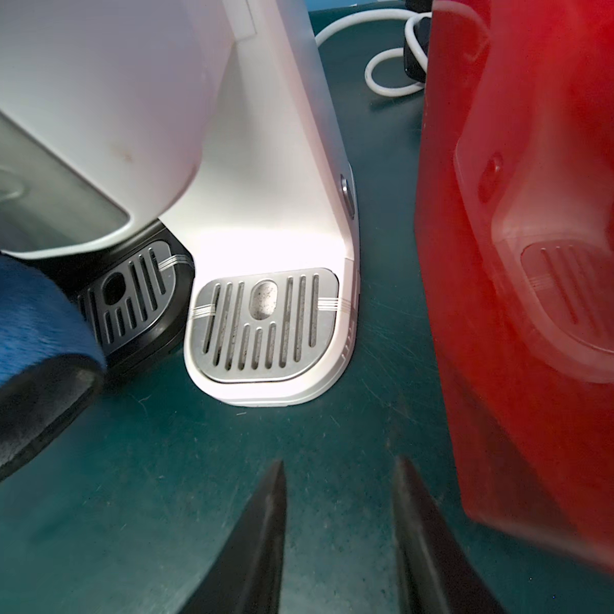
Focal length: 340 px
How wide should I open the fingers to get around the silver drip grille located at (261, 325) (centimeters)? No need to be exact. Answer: about 7 centimeters
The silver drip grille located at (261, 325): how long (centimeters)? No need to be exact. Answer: about 10 centimeters
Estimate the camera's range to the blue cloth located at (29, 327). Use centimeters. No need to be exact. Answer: about 15 centimeters
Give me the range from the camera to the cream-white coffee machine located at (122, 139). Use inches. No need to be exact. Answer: about 3 inches
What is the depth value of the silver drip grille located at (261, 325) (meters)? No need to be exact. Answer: about 0.23 meters
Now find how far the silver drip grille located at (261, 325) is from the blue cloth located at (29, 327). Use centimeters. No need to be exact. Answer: about 12 centimeters
